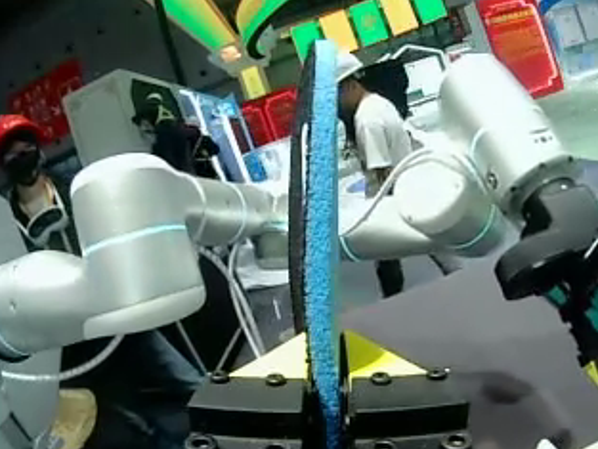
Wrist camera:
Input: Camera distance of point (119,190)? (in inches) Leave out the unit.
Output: 15.0
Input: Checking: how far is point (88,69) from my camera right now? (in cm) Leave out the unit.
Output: 631.2
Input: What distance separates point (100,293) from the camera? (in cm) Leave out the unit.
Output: 37.1
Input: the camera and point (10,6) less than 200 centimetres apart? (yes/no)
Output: No.
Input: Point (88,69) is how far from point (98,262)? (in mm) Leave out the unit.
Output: 7520
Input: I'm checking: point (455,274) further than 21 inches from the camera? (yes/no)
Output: Yes.
